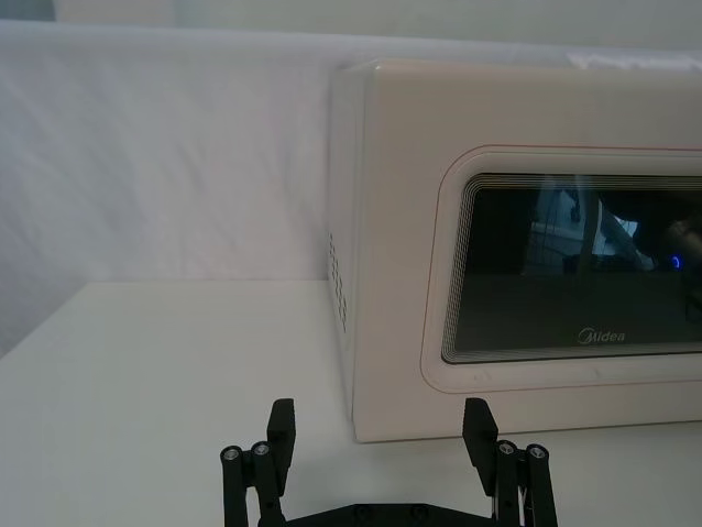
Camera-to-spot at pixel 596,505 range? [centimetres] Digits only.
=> 26.3
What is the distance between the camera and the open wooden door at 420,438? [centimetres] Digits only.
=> open wooden door not visible
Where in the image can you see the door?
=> 571,275
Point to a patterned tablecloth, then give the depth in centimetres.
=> not in frame
